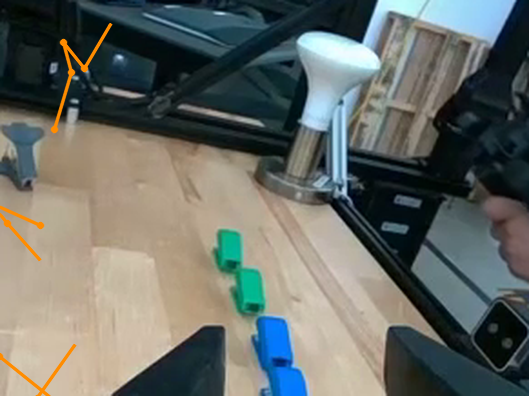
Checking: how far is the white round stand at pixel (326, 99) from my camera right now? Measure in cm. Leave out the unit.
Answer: 67.8
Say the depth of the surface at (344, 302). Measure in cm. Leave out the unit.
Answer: 51.0
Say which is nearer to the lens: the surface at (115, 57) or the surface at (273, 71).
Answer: surface at (273, 71)
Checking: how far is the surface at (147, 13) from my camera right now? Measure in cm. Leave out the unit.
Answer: 129.6
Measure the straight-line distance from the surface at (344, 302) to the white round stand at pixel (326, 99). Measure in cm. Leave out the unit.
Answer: 26.2
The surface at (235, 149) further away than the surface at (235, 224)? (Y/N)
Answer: Y
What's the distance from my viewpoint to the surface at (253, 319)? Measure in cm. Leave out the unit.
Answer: 44.2
